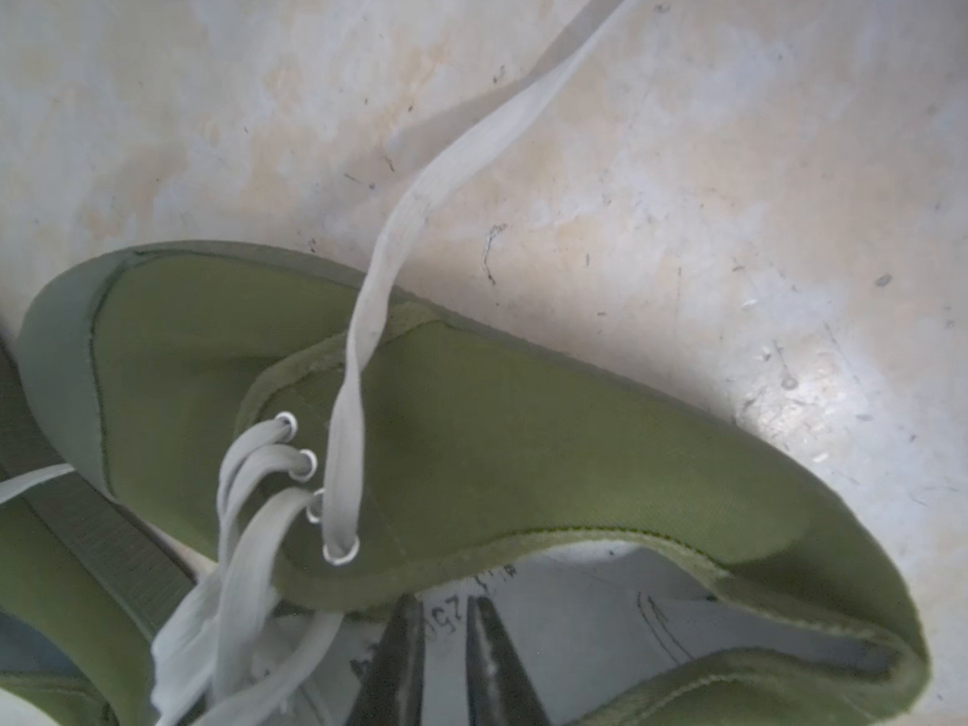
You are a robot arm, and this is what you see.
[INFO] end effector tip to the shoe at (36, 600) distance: 17.5 centimeters
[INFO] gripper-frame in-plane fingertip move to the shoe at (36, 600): left 15.7 centimeters / down 6.1 centimeters
